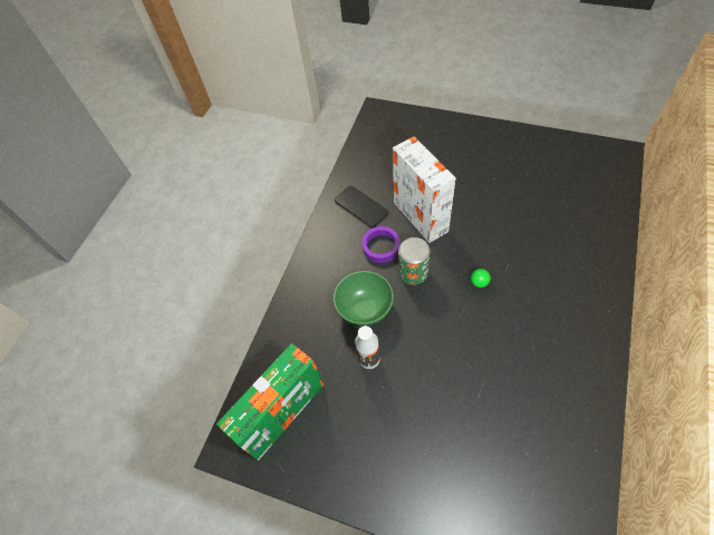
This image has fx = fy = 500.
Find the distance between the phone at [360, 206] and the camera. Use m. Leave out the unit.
1.39
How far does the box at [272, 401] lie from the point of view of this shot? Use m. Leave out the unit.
0.98
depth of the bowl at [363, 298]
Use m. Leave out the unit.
1.25
